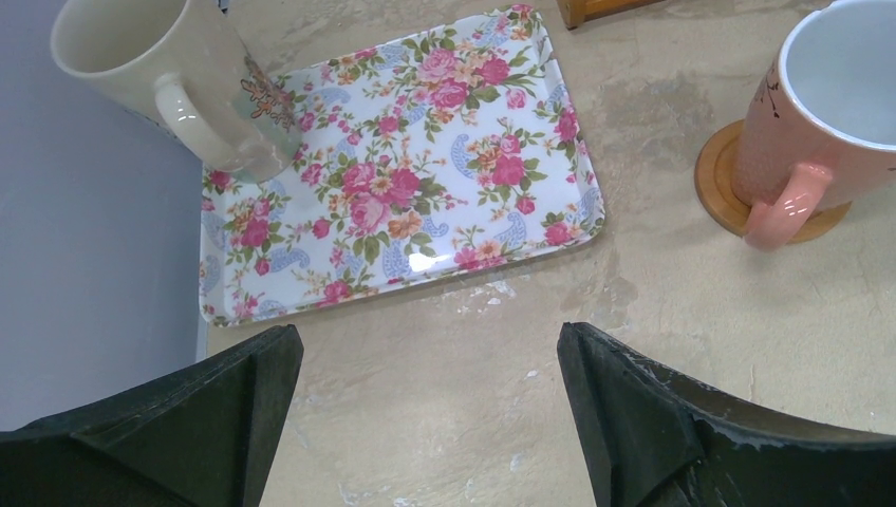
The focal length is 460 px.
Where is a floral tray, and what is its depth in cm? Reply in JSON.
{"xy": [436, 187], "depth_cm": 33.7}
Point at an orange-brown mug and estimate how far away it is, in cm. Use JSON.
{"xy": [816, 150], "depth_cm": 19.9}
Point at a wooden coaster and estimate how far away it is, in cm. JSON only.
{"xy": [713, 173], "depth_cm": 29.5}
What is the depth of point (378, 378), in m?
0.30
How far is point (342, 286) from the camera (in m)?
0.33
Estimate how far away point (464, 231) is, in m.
0.32
